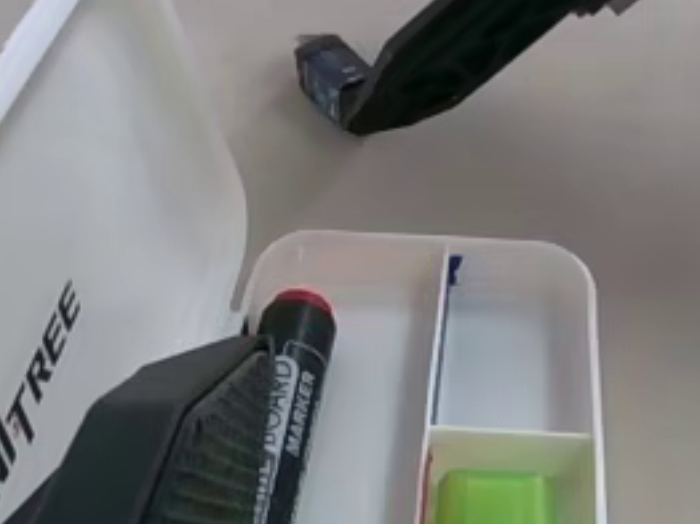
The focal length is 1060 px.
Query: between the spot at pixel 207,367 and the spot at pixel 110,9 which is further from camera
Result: the spot at pixel 110,9
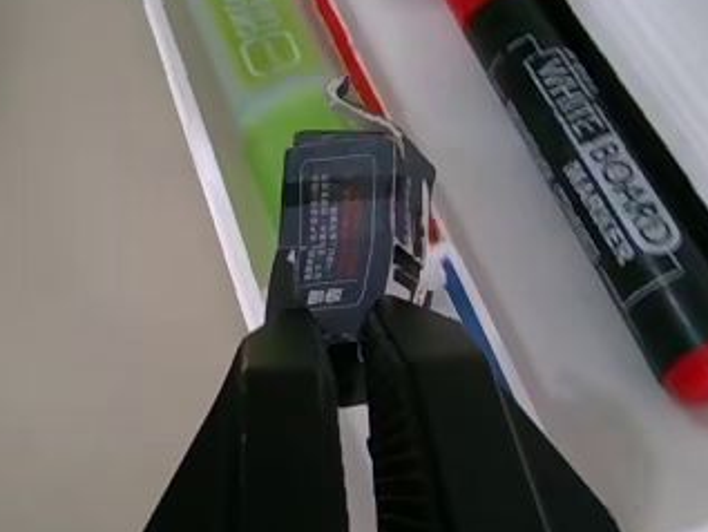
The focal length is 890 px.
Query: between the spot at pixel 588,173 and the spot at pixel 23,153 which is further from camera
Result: the spot at pixel 23,153
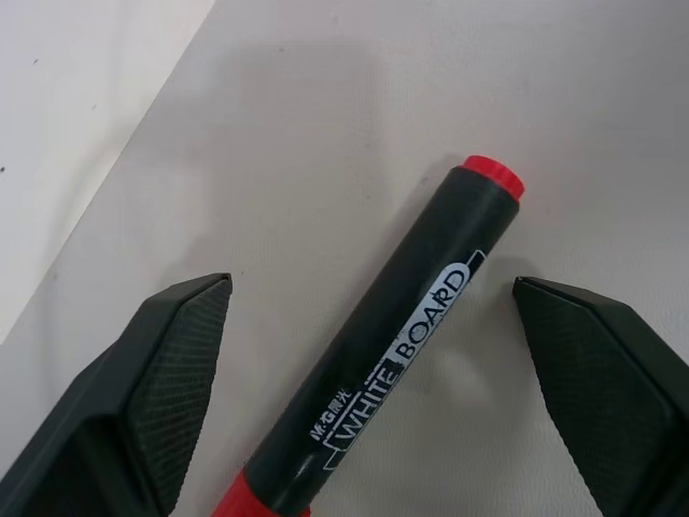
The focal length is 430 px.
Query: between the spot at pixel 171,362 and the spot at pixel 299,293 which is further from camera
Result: the spot at pixel 299,293
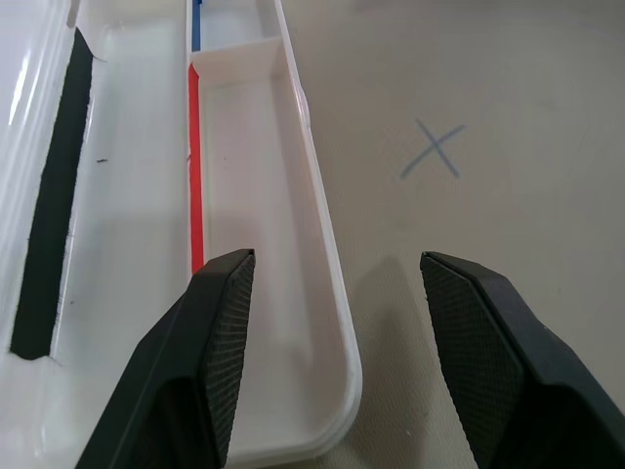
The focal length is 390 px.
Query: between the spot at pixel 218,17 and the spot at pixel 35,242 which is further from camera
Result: the spot at pixel 218,17
